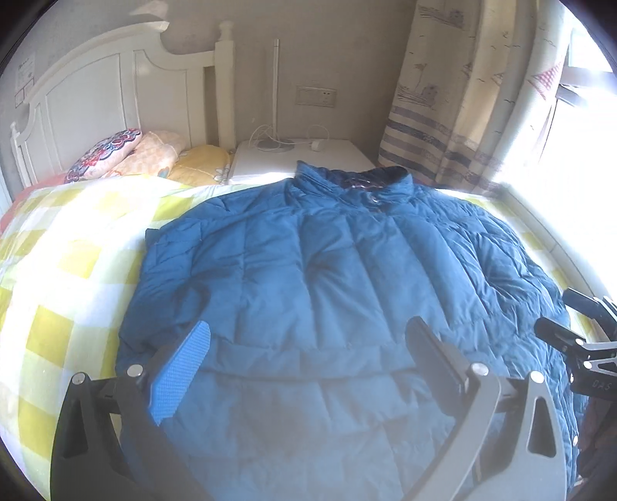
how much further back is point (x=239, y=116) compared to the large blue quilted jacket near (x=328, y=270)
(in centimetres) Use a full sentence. The depth gap between the large blue quilted jacket near (x=328, y=270) and the farther point (x=239, y=116) is 67.9 centimeters.
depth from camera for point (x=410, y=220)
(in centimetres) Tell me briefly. Point (x=410, y=220) has a depth from the camera of 23.5 centimeters.
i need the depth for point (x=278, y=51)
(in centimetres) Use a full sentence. From where the picture was taken, point (x=278, y=51) is about 66.0 centimeters away.
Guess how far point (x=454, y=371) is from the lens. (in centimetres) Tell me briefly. Point (x=454, y=371) sits 6.5 centimeters from the camera.
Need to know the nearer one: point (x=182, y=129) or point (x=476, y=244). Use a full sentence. Comparing point (x=182, y=129) with point (x=476, y=244), the nearer to the camera is point (x=476, y=244).
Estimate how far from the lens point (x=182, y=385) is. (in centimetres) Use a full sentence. Seen from the camera, point (x=182, y=385) lies at a depth of 7.6 centimeters.
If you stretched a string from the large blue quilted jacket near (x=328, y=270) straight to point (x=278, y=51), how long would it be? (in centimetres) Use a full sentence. The 3D distance between the large blue quilted jacket near (x=328, y=270) and point (x=278, y=51) comes to 92.9 centimeters.
